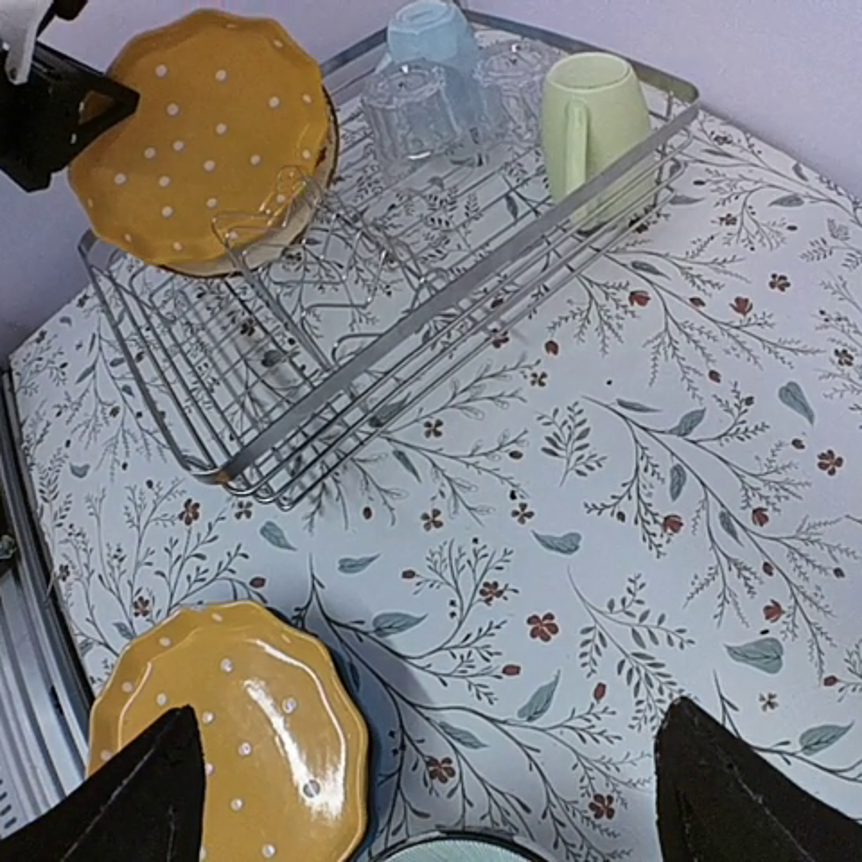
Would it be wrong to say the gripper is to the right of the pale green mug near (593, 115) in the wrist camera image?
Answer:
yes
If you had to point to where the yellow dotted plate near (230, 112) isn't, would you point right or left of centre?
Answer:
right
